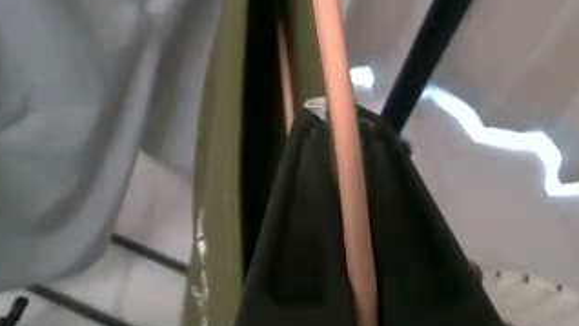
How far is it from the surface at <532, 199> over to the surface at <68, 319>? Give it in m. 0.996
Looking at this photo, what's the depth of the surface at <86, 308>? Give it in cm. 106.8
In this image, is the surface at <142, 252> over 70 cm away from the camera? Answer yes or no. yes
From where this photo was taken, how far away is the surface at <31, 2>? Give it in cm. 46.7
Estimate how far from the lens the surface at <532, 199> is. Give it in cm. 132.3
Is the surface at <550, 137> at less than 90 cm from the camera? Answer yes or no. no
